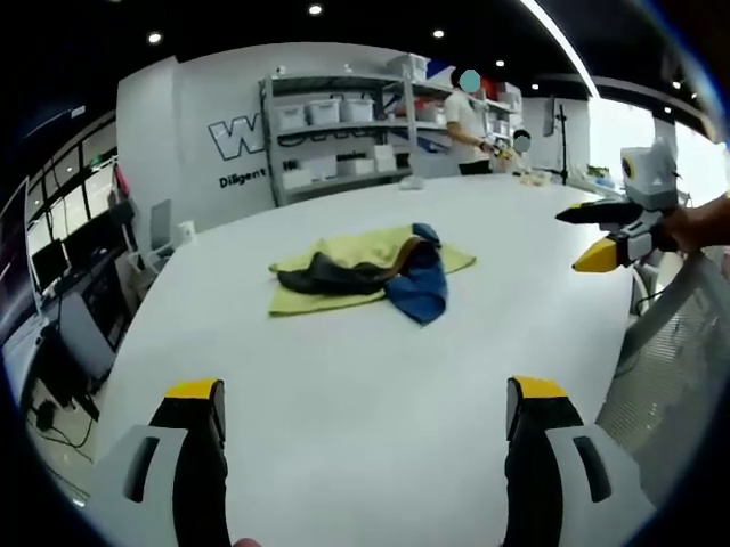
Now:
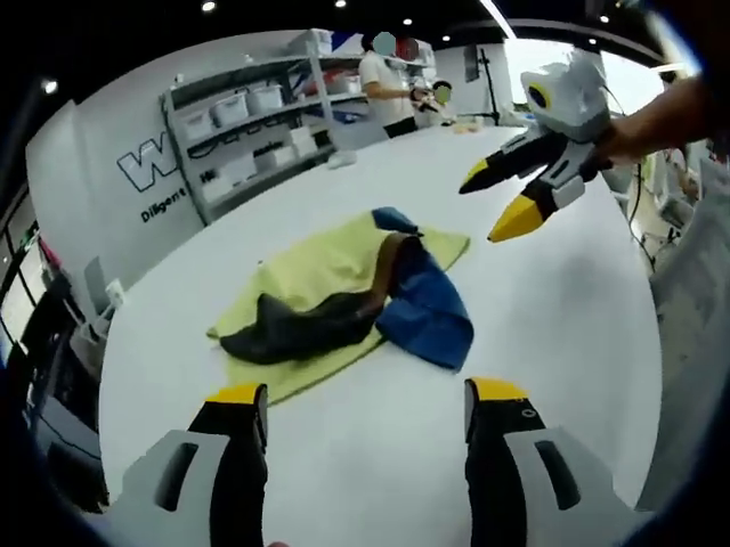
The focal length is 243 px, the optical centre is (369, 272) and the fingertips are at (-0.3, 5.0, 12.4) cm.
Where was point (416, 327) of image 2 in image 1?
[408, 295]
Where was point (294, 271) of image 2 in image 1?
[345, 246]
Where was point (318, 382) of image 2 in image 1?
[336, 308]
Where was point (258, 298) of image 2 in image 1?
[314, 254]
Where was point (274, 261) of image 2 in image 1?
[332, 238]
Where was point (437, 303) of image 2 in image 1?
[429, 287]
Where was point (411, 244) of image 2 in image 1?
[425, 247]
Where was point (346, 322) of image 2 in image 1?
[367, 280]
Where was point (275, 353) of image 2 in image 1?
[314, 286]
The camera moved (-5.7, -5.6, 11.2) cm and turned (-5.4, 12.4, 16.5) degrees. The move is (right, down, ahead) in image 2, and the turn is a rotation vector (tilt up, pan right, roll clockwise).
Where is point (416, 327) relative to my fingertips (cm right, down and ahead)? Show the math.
Same point in image 1: (408, 295)
Lens distortion: small
With the camera's turn undone = (408, 295) rotated by (5.4, -12.4, -16.5) degrees = (357, 268)
Parallax in x = 357 - 416 = -59 px
Pixels from centre = 357 - 369 = -12 px
Depth = (focal length * move right - pixels from centre * move ahead) / parallax = (243 * (-5.7) - (-12) * 11.2) / (-59) = (-1385.1 - (-134.4)) / (-59) = -1250.7 / (-59) = 21.2 cm
Right of the camera: about 4.3 cm
Down from the camera: about 5.0 cm
Offset = (right, down, depth) - fingertips = (4.3, 5.0, 21.2) - (-0.3, 5.0, 12.4) = (4.6, 0.0, 8.8) cm
Between the fingers? no
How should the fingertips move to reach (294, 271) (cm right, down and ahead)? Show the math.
Same point in image 1: (345, 246)
Lens distortion: small
With the camera's turn undone = (345, 246) rotated by (5.4, -12.4, -16.5) degrees = (279, 237)
Parallax in y = 237 - 271 = -34 px
Pixels from centre = 237 - 272 = -35 px
Depth = (focal length * move down - pixels from centre * move ahead) / parallax = (243 * (-5.6) - (-35) * 11.2) / (-34) = (-1360.8 - (-392)) / (-34) = -968.8 / (-34) = 28.5 cm
Right of the camera: about -9.1 cm
Down from the camera: about -0.1 cm
Offset = (right, down, depth) - fingertips = (-9.1, -0.1, 28.5) - (-0.3, 5.0, 12.4) = (-8.8, -5.1, 16.1) cm
Between the fingers? no
